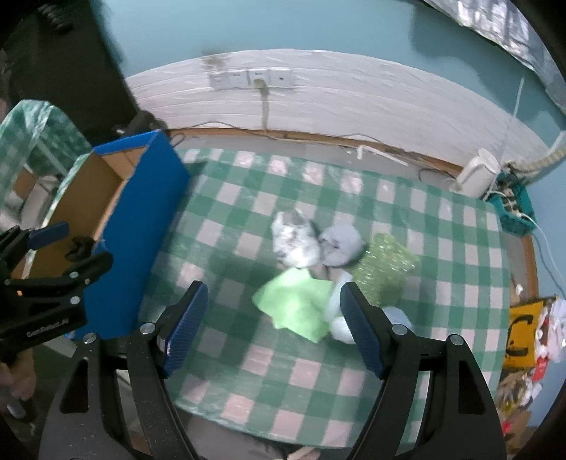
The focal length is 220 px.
**Give me the direct distance from the surface at (210, 289) to the green cloth seen at (296, 304). Answer in a sentence.**
Between the surface at (210, 289) and the green cloth seen at (296, 304), the distance is 11.7 centimeters.

**Tell me how far into the scene the green cloth seen at (296, 304) sits, measured from the camera. Answer in a sentence.**
The range from the camera to the green cloth seen at (296, 304) is 24.0 centimeters.

**Measured from the camera, is the surface at (338, 246) farther than the surface at (108, 170)?**
no

**Report the depth value at the surface at (317, 101). Answer in a sentence.**
In this image, the depth of the surface at (317, 101) is roughly 72.7 centimeters.

**Which is farther out, the surface at (210, 289) or the surface at (275, 393)? Answer in a sentence.**
Comparing the surface at (275, 393) and the surface at (210, 289), the more distant object is the surface at (210, 289).

**Guess how far the surface at (215, 207) is from the lens. Answer in a sentence.**
Measured from the camera, the surface at (215, 207) is 32.5 centimeters away.

